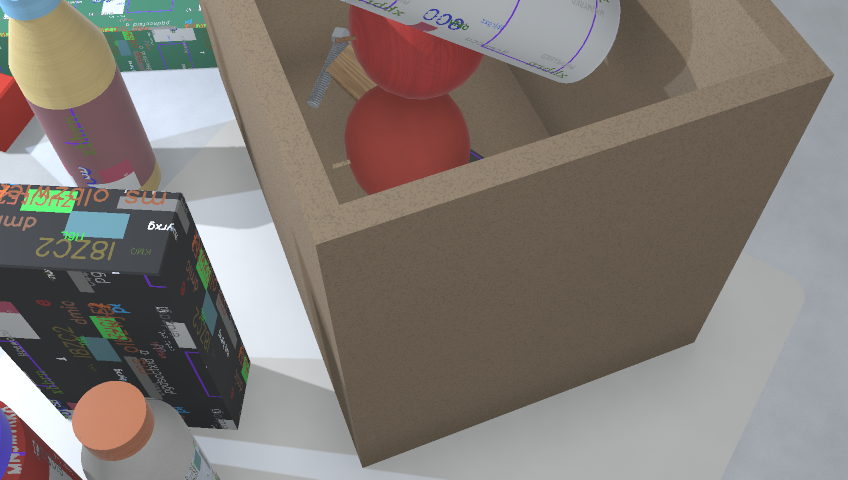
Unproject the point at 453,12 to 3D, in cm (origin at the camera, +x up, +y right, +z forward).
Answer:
(9.5, 1.2, 38.1)

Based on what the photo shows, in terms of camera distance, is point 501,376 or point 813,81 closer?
point 813,81

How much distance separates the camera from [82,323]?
0.40m

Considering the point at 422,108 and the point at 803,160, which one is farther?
the point at 803,160

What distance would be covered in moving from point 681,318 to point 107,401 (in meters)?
0.29

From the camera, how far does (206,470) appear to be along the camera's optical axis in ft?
1.44

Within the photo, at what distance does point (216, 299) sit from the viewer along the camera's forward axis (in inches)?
17.34

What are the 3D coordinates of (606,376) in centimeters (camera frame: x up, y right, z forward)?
(-7.6, 10.2, 51.1)

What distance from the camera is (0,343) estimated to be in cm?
42.3

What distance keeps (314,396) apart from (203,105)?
23.1cm

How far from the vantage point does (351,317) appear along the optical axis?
1.143 ft

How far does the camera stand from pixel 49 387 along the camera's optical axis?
1.523 feet

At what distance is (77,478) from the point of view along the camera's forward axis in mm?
430

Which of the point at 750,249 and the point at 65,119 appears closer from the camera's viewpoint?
the point at 65,119

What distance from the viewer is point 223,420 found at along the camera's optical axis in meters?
0.49

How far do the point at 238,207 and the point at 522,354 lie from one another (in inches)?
8.90

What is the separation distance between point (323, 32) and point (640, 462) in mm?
346
